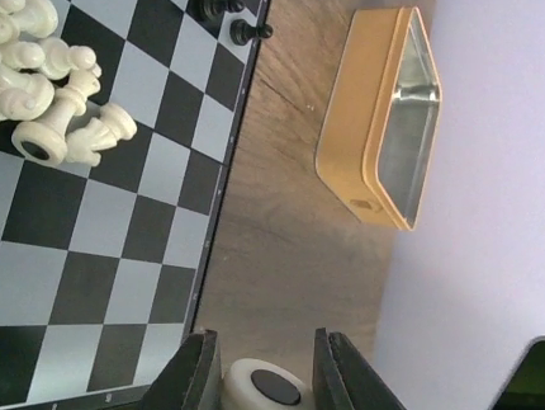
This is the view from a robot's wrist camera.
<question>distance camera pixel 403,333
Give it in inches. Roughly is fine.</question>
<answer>29 in</answer>
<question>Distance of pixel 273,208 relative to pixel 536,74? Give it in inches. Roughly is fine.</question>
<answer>21 in</answer>
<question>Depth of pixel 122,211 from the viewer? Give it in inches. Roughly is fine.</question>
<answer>9 in</answer>
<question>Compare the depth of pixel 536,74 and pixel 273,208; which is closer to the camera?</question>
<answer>Pixel 273,208</answer>
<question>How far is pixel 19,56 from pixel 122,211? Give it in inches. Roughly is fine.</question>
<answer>4 in</answer>
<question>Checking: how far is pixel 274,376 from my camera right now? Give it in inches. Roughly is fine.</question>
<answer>4 in</answer>
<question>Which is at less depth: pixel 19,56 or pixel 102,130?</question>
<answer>Pixel 19,56</answer>
